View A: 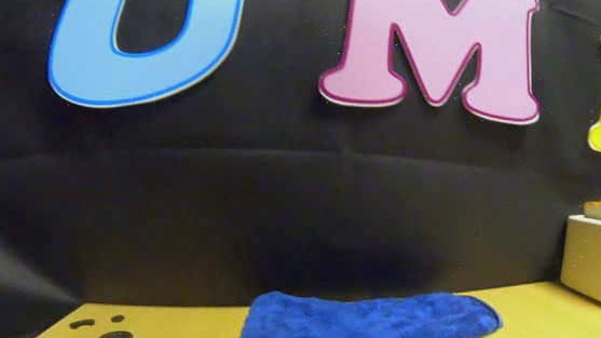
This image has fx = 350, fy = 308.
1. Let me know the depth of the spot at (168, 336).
39.8 cm
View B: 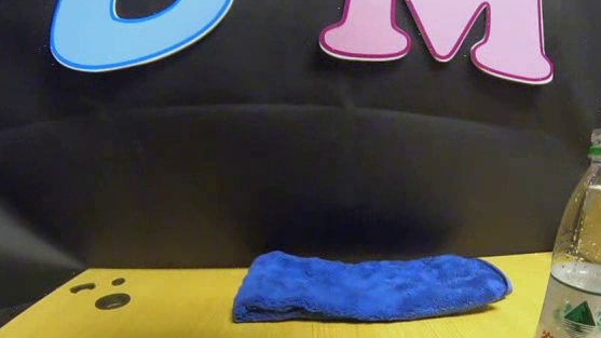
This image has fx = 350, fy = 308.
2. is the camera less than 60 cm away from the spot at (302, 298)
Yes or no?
Yes
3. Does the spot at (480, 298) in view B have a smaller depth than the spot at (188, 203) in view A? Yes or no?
Yes
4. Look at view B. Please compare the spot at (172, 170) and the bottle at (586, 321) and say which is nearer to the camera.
The bottle at (586, 321)
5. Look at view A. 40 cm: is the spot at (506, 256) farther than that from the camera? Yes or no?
Yes
